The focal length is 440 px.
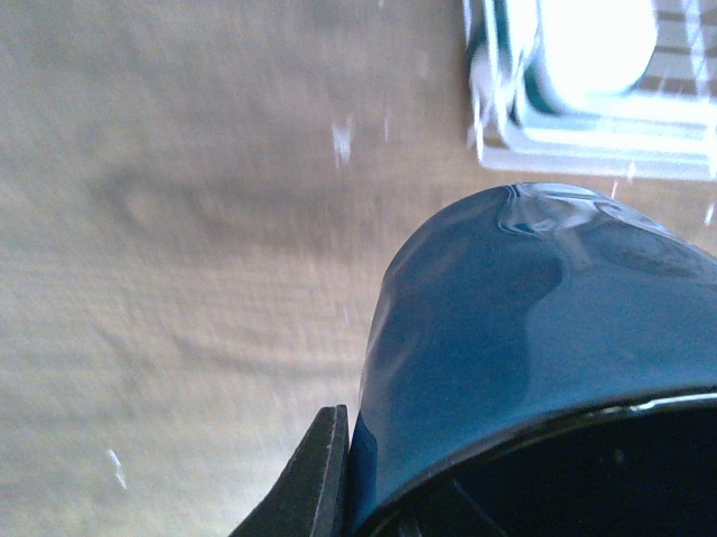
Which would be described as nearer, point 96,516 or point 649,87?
point 96,516

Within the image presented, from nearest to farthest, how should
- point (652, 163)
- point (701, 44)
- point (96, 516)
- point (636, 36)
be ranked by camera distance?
1. point (96, 516)
2. point (636, 36)
3. point (652, 163)
4. point (701, 44)

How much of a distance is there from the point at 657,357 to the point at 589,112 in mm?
264

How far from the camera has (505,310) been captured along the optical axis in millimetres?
81

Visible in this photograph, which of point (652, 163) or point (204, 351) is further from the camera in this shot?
point (652, 163)

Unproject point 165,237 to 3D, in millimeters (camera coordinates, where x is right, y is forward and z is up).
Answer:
(-115, 253, 20)

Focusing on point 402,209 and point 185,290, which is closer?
point 185,290

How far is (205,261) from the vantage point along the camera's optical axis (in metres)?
0.26

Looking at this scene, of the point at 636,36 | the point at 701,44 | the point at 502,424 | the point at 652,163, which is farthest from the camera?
the point at 701,44

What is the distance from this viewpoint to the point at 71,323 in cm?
23.6

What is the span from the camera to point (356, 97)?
29.3 centimetres

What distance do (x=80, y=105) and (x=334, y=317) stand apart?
0.19 meters

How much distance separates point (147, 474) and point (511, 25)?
323 mm

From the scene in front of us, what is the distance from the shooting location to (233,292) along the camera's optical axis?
0.26 m

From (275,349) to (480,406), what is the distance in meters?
0.20

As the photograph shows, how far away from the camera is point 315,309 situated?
0.875 ft

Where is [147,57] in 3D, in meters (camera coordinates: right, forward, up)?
(-0.132, 0.266, 0.131)

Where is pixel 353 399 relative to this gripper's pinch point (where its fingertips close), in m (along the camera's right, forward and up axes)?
(-0.006, 0.169, -0.042)

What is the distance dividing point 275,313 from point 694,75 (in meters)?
0.39

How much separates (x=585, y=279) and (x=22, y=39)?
0.32 metres

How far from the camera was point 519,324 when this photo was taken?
0.253 ft

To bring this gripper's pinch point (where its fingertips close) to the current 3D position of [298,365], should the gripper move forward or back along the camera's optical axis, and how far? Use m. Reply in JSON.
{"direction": "forward", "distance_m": 0.165}

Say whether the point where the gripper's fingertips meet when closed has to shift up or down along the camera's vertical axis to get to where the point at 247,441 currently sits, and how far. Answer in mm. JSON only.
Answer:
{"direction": "down", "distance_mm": 61}

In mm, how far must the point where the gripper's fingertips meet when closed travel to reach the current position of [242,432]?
177

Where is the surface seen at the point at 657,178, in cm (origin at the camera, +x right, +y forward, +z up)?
(23.0, 33.9, 7.3)

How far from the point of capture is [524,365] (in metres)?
0.07

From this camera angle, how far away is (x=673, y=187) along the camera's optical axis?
0.34 metres
